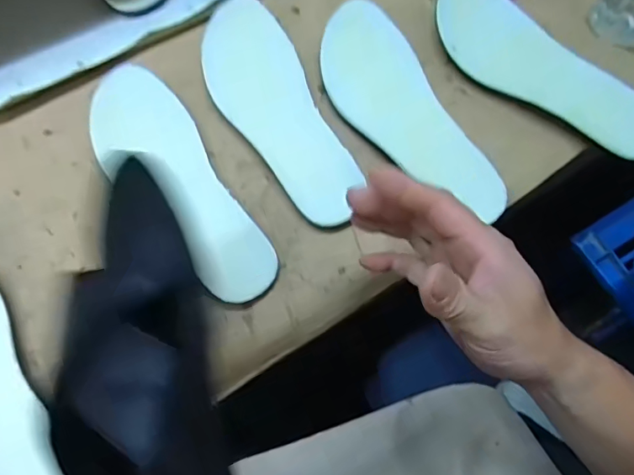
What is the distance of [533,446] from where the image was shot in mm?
473

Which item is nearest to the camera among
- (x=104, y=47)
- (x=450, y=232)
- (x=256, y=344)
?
(x=450, y=232)

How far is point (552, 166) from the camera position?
441 millimetres

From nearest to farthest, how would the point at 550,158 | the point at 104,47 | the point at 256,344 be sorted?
1. the point at 256,344
2. the point at 550,158
3. the point at 104,47

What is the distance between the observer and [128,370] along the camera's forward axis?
0.227 meters

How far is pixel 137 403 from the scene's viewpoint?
8.66 inches

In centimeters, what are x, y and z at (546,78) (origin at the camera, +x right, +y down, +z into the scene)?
(20.2, -14.0, 43.1)

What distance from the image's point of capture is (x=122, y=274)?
0.823ft

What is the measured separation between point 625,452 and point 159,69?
49.1 cm

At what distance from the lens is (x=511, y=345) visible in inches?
10.40

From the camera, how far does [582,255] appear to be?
2.055ft

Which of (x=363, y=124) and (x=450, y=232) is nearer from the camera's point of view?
(x=450, y=232)

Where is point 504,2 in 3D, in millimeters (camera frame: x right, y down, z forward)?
(175, -219, 463)

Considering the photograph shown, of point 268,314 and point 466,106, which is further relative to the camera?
point 466,106

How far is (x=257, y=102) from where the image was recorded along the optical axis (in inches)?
17.86

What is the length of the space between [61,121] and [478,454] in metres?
0.511

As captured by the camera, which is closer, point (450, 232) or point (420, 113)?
point (450, 232)

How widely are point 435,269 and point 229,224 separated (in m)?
0.222

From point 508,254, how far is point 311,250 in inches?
7.17

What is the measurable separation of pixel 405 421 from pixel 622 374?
10.12 inches

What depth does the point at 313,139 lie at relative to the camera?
43.6cm

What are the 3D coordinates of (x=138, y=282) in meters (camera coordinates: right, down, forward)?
(-0.087, 0.022, 0.249)

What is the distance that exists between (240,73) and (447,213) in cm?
26.2
